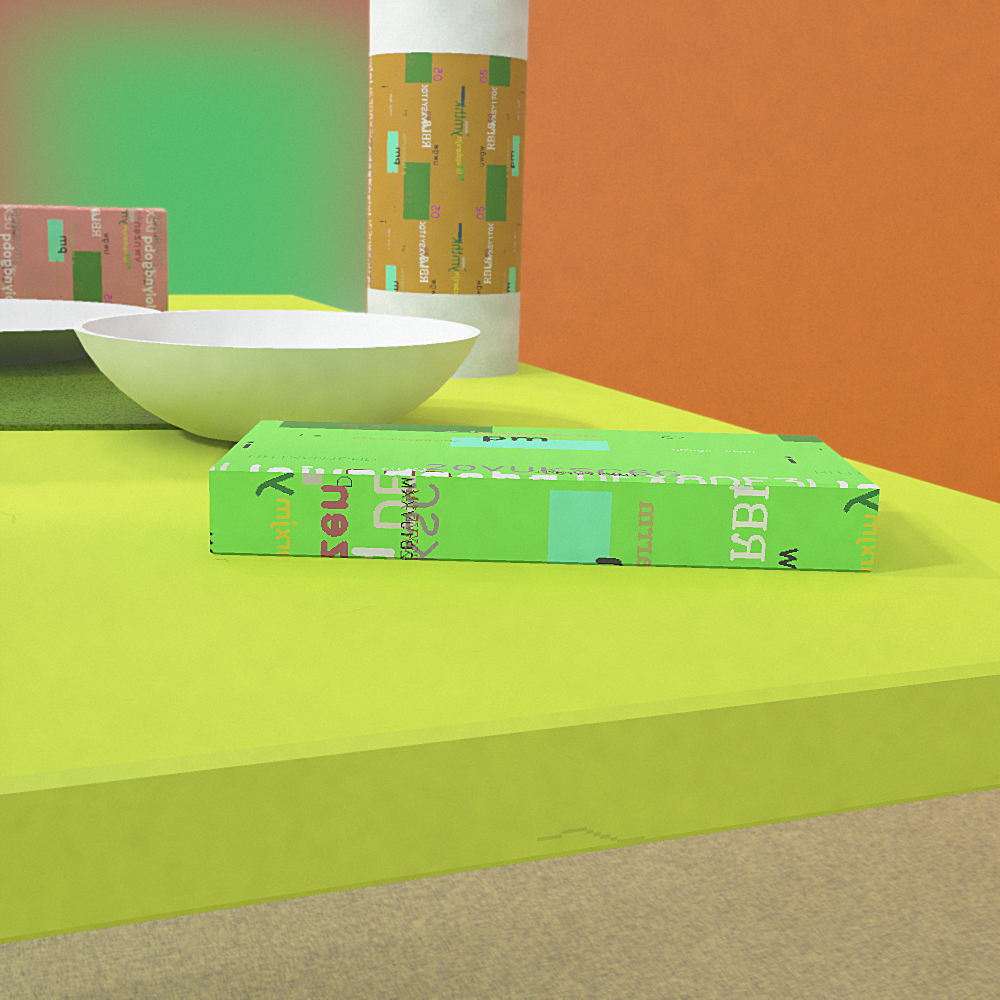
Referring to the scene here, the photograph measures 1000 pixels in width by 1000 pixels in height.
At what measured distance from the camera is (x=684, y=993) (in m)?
1.686

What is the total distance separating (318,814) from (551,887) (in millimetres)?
1742

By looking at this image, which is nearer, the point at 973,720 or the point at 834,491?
the point at 973,720

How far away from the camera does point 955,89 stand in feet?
11.733

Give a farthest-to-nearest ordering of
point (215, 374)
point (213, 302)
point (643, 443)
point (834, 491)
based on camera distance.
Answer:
point (213, 302)
point (215, 374)
point (643, 443)
point (834, 491)

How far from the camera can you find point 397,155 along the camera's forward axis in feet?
2.326

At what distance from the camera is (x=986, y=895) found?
1944 millimetres

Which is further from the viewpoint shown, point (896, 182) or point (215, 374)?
point (896, 182)

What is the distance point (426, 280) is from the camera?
71.4 cm

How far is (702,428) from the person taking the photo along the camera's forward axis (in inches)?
23.31

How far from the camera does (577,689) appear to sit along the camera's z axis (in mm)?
279

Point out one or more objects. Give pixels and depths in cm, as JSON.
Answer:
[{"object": "bowl", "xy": [275, 376], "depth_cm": 48.0}]

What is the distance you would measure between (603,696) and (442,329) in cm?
32.2

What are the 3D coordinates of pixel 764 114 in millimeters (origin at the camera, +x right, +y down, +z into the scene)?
(716, -1044, 4091)

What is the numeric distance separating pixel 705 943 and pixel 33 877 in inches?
65.54

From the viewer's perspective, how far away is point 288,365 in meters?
0.477

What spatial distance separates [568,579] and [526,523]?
0.020m

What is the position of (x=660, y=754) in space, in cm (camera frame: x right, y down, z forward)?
(2.9, 4.6, 27.5)
